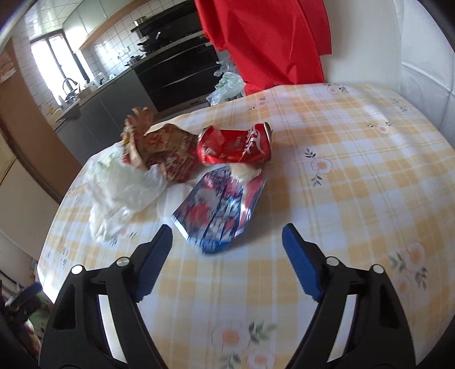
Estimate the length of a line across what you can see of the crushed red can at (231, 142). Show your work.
True size ≈ 9.5 cm
Edges: (197, 143), (270, 142)
Apparent size = √((270 - 197)² + (143 - 142)²) = 73 px
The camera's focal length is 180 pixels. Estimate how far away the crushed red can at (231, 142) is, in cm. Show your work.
Distance = focal length × true size / apparent size = 180 × 9.5 / 73 = 23.4 cm
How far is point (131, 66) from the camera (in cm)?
141.1
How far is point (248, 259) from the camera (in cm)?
16.9
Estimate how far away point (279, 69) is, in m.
0.356
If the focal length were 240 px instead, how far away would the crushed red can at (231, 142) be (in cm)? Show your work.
Distance = focal length × true size / apparent size = 240 × 9.5 / 73 = 31.2 cm
